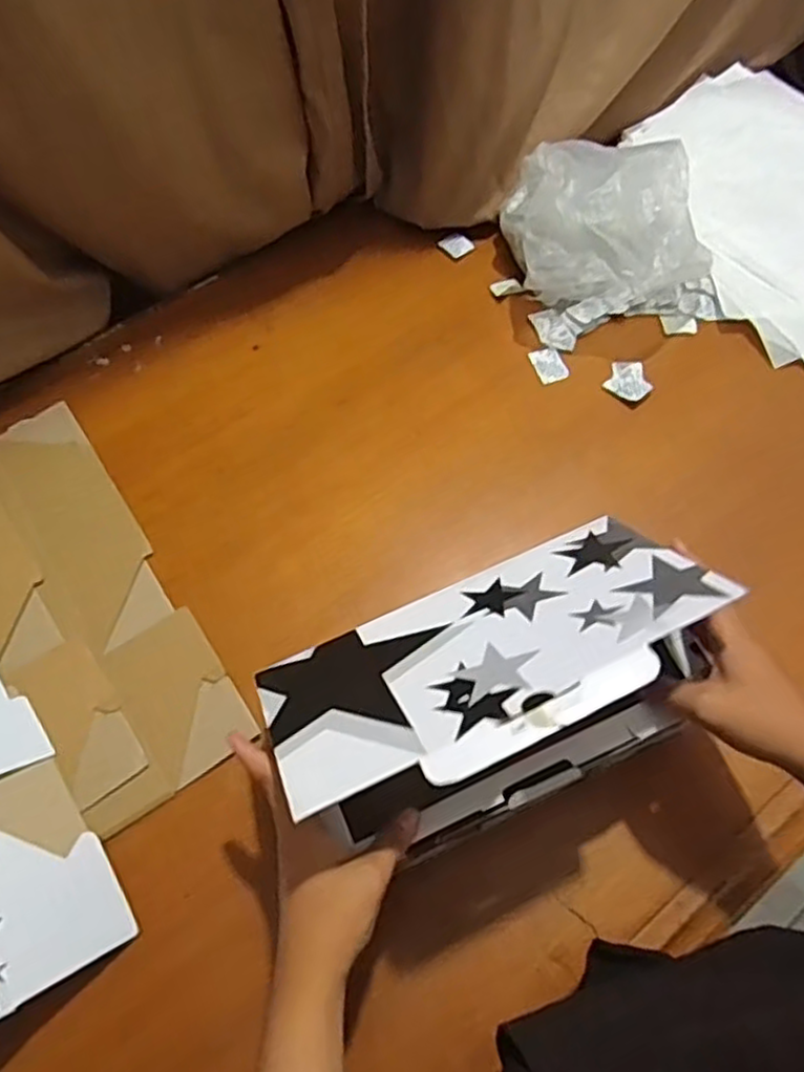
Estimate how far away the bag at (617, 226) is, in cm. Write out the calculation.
Edges: (498, 223), (693, 224)
Physical span ≈ 19.8 cm
Span in the image = √((693 − 498)² + (224 − 223)²) = 195 px
Focal length ≈ 730 px
Depth = focal length × physical span ÷ span in the image = 730 × 19.8 ÷ 195 = 74.1 cm
